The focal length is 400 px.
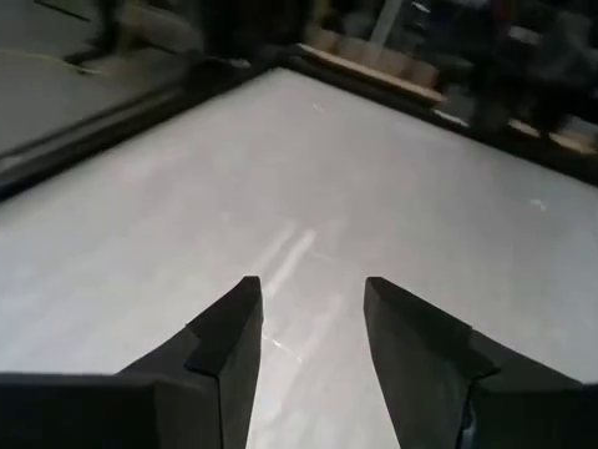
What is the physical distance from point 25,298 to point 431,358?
28.8cm

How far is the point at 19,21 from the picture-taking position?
2740 mm

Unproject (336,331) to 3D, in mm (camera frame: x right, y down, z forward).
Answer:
(28, 80, 306)

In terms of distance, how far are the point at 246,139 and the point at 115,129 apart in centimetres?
15.1

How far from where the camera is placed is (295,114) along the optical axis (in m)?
0.577

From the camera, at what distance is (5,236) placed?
298 millimetres

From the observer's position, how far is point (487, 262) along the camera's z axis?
0.413 m

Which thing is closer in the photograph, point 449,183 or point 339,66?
point 449,183

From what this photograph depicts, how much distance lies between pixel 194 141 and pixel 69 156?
0.456 ft

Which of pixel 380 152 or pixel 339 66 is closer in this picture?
pixel 380 152

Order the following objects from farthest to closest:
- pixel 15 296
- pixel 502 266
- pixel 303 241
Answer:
pixel 502 266 > pixel 303 241 > pixel 15 296

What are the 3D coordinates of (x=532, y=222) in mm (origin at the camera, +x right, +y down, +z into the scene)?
(270, -2, 490)

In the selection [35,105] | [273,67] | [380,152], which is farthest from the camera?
[35,105]

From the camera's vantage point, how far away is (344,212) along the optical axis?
16.61 inches

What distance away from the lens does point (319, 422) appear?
9.86 inches

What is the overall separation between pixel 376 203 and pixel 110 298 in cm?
28.7

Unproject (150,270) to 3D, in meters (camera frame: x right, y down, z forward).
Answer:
(-0.117, 0.036, 0.308)

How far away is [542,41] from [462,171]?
16.8 cm

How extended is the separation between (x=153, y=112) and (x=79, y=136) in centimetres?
9.8

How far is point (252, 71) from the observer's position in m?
0.638

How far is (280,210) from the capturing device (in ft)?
1.319

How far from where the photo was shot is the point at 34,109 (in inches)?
75.00

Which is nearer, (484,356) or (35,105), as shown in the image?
(484,356)
